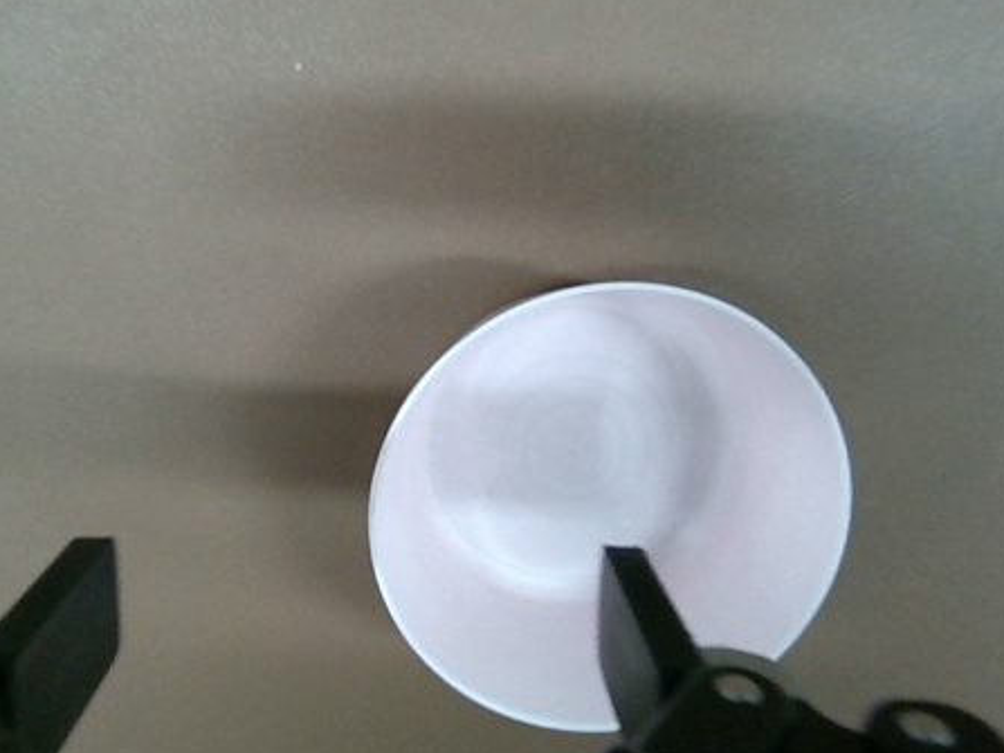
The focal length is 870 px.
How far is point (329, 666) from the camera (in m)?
0.267
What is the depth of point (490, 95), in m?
0.236
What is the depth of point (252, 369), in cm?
24.8
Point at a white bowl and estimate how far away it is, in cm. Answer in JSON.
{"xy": [643, 416], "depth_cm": 25.4}
